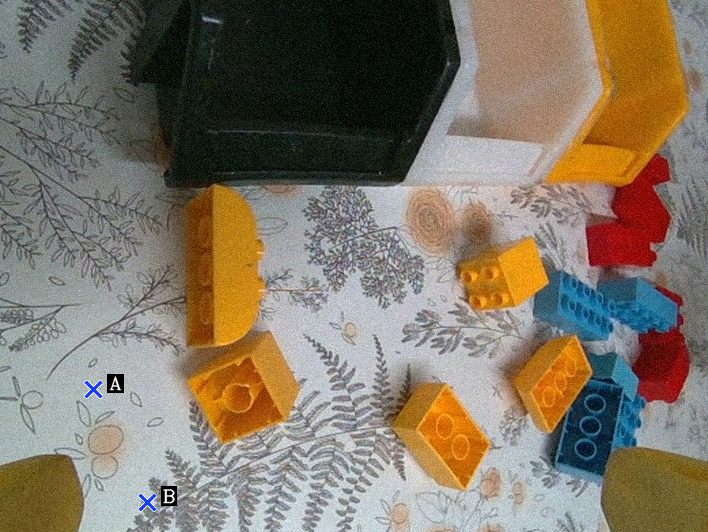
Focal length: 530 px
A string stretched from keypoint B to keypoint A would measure 2in.
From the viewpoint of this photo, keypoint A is 8in away.
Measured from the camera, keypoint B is 8in away.
